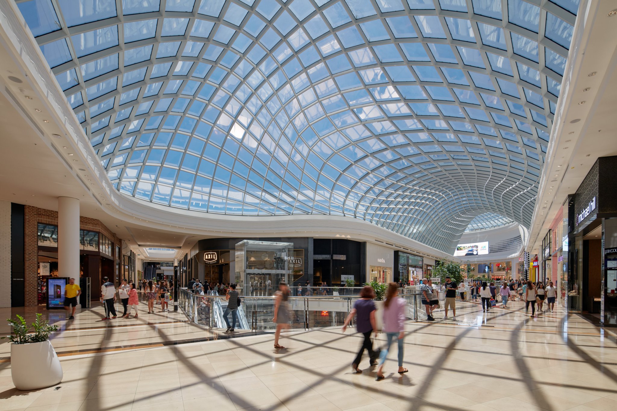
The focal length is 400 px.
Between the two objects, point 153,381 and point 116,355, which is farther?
point 116,355

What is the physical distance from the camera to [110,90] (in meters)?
16.9

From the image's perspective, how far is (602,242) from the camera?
15086 mm

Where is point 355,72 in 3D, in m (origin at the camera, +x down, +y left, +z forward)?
(-7.49, -2.66, 22.30)

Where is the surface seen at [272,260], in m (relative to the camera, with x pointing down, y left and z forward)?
(4.05, 2.68, 29.22)

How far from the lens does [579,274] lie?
20.0 m

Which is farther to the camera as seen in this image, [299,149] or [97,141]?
[299,149]

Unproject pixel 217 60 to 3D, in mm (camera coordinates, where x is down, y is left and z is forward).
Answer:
(-7414, 4638, 20203)

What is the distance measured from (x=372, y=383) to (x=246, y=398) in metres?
2.29

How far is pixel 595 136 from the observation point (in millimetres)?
13047

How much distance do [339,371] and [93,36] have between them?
12977 mm

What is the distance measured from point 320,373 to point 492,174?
33.6 meters

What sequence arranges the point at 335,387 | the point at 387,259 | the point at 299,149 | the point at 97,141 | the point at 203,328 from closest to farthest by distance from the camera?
the point at 335,387, the point at 203,328, the point at 97,141, the point at 299,149, the point at 387,259

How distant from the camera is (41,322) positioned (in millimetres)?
7500

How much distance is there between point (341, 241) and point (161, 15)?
3224 cm

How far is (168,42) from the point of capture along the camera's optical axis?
53.9ft

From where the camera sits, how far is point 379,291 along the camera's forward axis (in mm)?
31859

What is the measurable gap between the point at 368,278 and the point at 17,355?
4024 cm

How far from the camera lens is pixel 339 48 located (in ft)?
66.2

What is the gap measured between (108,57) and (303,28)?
8.83 meters

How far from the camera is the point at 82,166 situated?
1720 centimetres

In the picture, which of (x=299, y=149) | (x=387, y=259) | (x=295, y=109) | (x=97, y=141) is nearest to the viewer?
(x=97, y=141)
